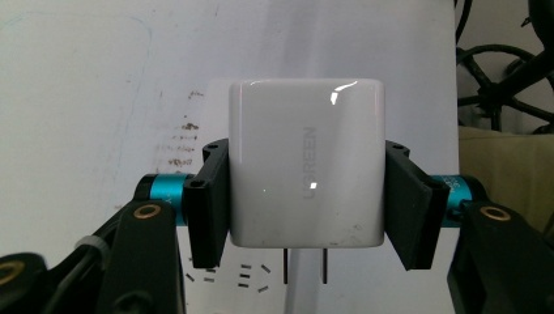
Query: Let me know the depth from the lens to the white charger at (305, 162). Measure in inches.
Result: Roughly 3.1 in.
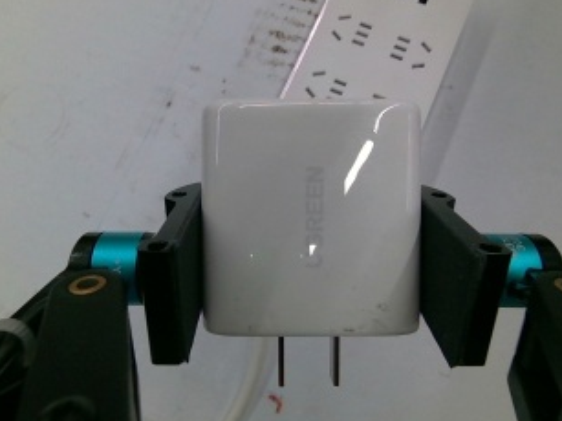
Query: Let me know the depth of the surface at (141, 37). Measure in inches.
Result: Roughly 11.2 in.
